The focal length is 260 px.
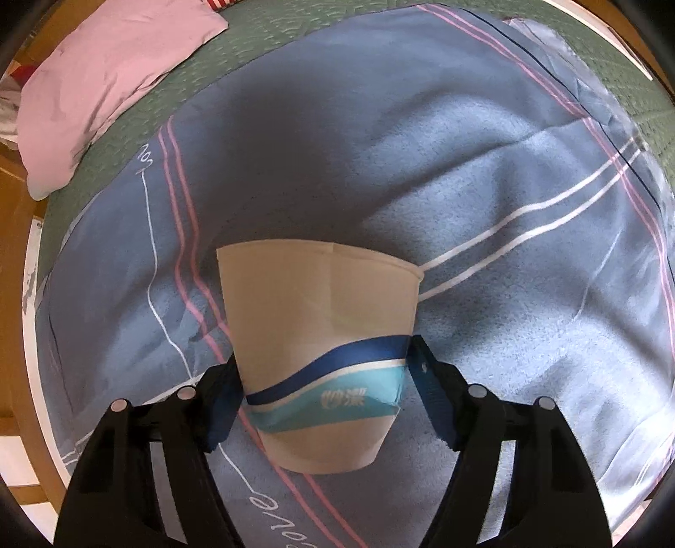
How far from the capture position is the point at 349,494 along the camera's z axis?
0.334 ft

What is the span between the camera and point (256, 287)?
0.265 ft

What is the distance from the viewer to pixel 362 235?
124mm

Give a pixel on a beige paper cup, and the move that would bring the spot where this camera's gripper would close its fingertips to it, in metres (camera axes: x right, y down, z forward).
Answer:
[321,321], offset (-0.005, -0.022, -0.049)

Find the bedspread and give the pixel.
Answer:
(464,169)

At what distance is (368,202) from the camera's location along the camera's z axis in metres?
0.127

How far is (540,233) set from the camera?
10.2 centimetres

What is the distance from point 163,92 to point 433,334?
396 mm

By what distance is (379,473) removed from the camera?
0.334 ft

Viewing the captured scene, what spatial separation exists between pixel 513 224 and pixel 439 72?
0.424 ft

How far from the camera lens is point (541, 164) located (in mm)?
111

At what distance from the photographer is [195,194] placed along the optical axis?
158 mm

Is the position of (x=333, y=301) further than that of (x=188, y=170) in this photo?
No

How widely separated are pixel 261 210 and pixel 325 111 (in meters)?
0.081

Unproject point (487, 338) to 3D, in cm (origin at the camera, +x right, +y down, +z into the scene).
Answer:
(7.0, 3.0, 10.2)

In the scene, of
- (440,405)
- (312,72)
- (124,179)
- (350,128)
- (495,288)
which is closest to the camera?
(440,405)

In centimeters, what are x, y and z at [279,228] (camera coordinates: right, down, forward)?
(-3.0, -2.4, 13.5)

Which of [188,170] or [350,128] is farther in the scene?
[188,170]

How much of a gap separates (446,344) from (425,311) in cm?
1.8
